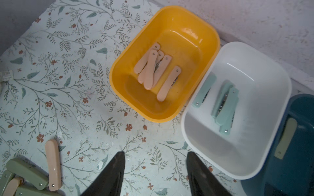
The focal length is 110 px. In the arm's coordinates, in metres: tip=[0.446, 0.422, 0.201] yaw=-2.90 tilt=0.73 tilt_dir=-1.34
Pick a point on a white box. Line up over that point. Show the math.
White box: at (184, 129)
Where the gripper would land: (155, 139)
Gap right in the picture ~ 0.055 m
Gap up in the picture ~ 0.022 m
Picture right, in the arm's axes = (cos(yaw), sin(yaw)) = (cos(-2.90), sin(-2.90)) = (-0.971, -0.239)
Picture up, in the arm's axes = (-sin(yaw), cos(yaw)) = (0.239, -0.971)
Move = gap right * picture right + gap up * picture up = 0.055 * (-0.971, -0.239) + 0.022 * (0.239, -0.971) = (-0.048, -0.035) m
Goal = tip + move = (0.446, 0.422) + (-0.048, -0.035) = (0.398, 0.387) m
Distance to move = sqrt((-0.048)**2 + (-0.035)**2) = 0.059 m
Lined up to begin with (within 0.02 m)? 0.059 >= 0.02, so no
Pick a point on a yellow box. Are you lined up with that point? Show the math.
Yellow box: at (112, 79)
Where the gripper would land: (155, 139)
Gap right in the picture ~ -0.089 m
Gap up in the picture ~ 0.115 m
Picture right, in the arm's axes = (cos(yaw), sin(yaw)) = (cos(-2.90), sin(-2.90)) = (-0.971, -0.239)
Picture up, in the arm's axes = (-sin(yaw), cos(yaw)) = (0.239, -0.971)
Move = gap right * picture right + gap up * picture up = -0.089 * (-0.971, -0.239) + 0.115 * (0.239, -0.971) = (0.114, -0.090) m
Goal = tip + move = (0.446, 0.422) + (0.114, -0.090) = (0.560, 0.332) m
Distance to move = sqrt(0.114**2 + (-0.090)**2) = 0.145 m
Lined up (within 0.02 m)? 0.145 >= 0.02, so no
